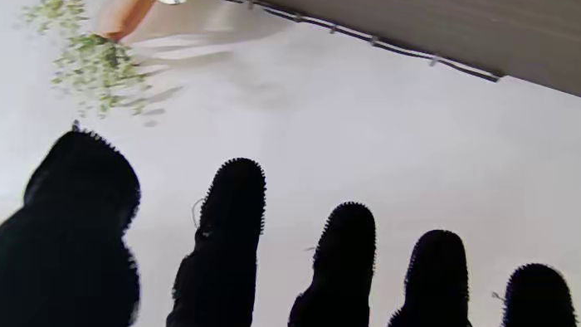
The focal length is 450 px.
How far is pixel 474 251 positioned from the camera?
461mm

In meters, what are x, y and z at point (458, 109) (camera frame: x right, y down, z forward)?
(0.177, -0.056, 0.472)

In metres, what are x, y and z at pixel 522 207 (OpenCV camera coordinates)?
(0.232, 0.044, 0.451)

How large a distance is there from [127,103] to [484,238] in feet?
1.534

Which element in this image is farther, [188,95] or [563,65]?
[188,95]

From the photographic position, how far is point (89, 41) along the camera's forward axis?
63.9 cm

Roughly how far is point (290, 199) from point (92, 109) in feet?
1.028

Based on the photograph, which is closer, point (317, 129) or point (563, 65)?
point (563, 65)

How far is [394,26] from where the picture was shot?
1.459 ft

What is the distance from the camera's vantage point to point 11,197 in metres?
0.656

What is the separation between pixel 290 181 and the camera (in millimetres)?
525

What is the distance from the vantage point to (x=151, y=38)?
60.9 cm

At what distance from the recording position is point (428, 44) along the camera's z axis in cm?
47.0

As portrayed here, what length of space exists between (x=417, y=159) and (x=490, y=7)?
209 mm

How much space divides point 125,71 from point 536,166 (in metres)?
0.514

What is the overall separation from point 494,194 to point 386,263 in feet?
0.430

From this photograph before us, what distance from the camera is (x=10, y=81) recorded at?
2.213 feet

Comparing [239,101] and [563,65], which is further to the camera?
[239,101]

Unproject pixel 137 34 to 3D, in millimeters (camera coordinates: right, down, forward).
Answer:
(-210, -177, 616)

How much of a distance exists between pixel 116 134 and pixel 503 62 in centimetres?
47.6

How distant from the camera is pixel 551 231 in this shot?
0.443 m
